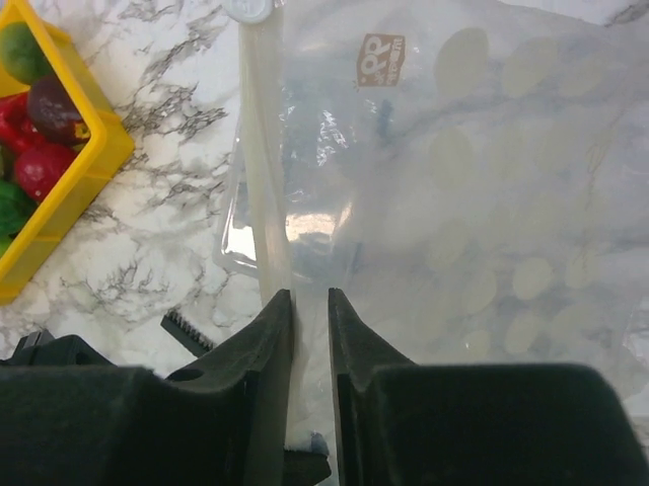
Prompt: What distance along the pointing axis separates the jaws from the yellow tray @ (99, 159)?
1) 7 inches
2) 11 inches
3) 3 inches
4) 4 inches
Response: 2) 11 inches

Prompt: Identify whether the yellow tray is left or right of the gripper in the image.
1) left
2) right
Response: 1) left

